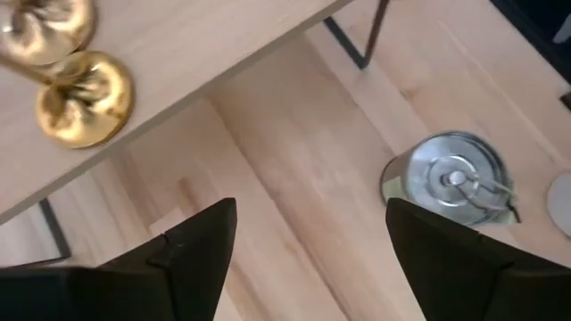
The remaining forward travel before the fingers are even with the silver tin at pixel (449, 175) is 110 mm.
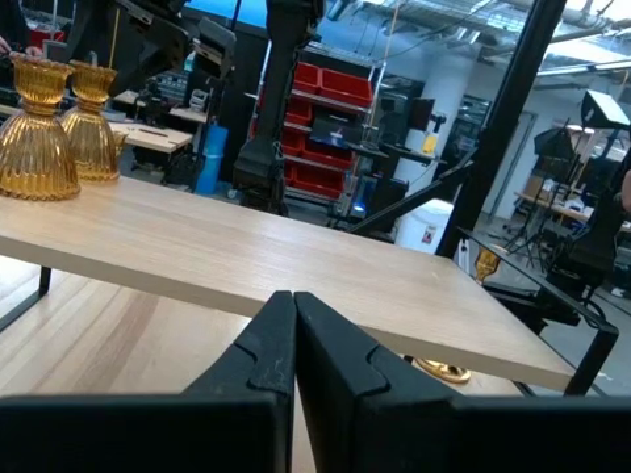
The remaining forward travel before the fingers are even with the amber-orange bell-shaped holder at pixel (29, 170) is 188 mm.
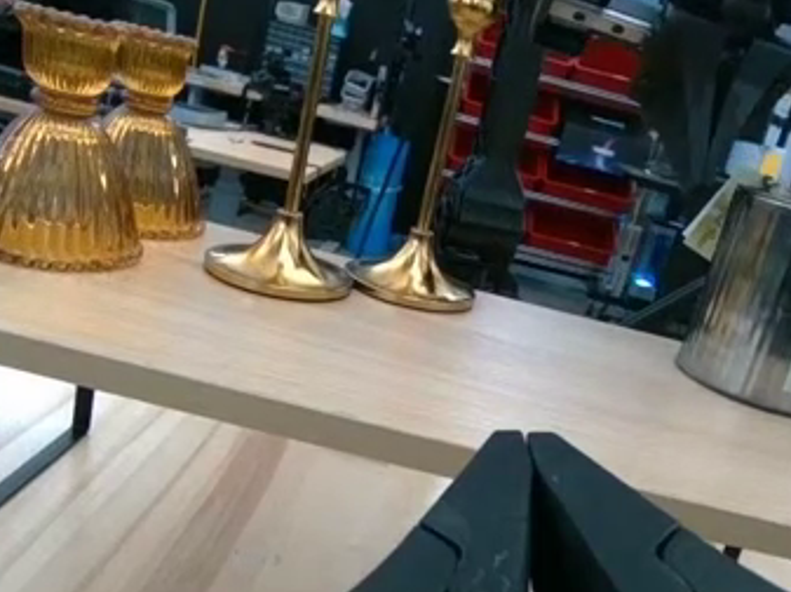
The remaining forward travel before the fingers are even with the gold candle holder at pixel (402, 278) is 259 mm.
